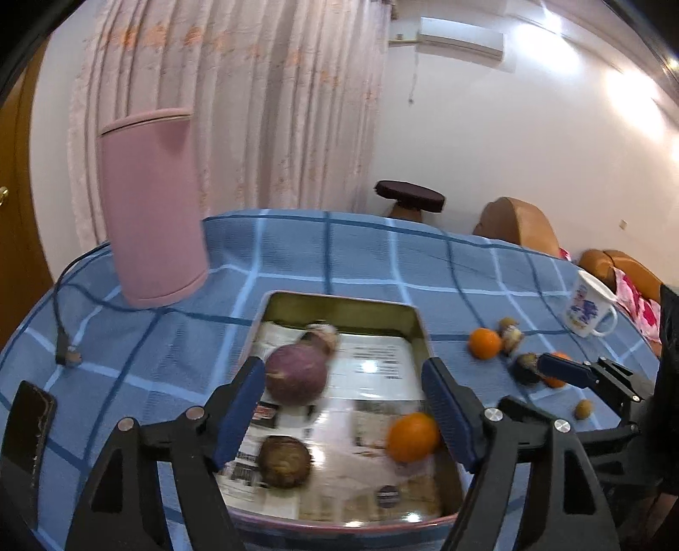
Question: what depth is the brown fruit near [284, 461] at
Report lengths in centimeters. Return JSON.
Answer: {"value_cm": 13.6}

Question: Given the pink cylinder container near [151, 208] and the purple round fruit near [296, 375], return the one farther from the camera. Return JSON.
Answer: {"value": "pink cylinder container"}

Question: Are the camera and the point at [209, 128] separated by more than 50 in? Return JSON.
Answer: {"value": false}

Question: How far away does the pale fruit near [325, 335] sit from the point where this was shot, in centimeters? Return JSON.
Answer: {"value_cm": 22.7}

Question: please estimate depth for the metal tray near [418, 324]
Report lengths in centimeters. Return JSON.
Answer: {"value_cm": 23.9}

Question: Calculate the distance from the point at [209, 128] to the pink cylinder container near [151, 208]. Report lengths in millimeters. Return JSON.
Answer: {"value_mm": 897}

